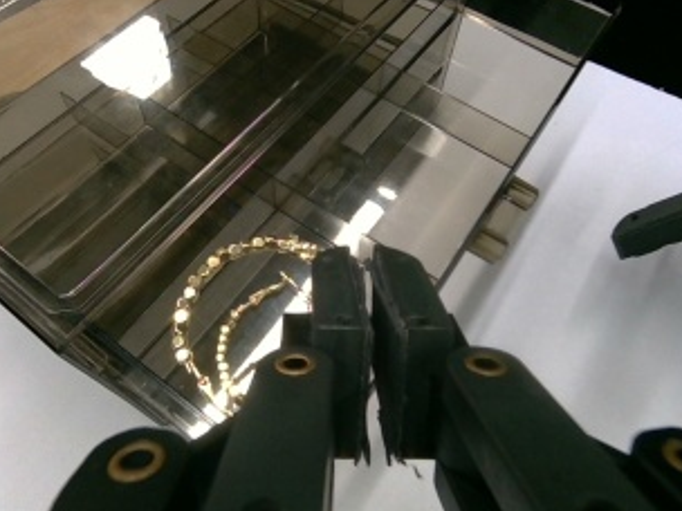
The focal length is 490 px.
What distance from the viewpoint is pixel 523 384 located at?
0.069 metres

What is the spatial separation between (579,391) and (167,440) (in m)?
0.215

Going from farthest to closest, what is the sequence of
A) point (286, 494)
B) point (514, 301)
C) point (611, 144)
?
point (611, 144) > point (514, 301) > point (286, 494)

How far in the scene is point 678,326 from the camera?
24.6 centimetres

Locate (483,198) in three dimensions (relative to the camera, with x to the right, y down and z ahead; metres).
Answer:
(0.079, -0.032, 0.277)

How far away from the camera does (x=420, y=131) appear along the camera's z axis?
29.9cm

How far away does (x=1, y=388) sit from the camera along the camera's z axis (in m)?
0.206

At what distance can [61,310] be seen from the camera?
0.118 metres

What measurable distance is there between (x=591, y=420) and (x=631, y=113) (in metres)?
0.201

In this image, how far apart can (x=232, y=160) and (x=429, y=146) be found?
172mm

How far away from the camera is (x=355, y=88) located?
19.1cm

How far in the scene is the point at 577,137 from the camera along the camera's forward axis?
0.992ft

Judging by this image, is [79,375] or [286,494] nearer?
[286,494]

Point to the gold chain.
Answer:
(229, 317)

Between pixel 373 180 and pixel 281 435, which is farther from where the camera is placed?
pixel 373 180

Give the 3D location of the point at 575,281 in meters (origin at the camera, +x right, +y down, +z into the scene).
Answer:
(0.119, 0.013, 0.254)

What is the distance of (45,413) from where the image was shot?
20.3 centimetres

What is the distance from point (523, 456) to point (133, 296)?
0.358 feet
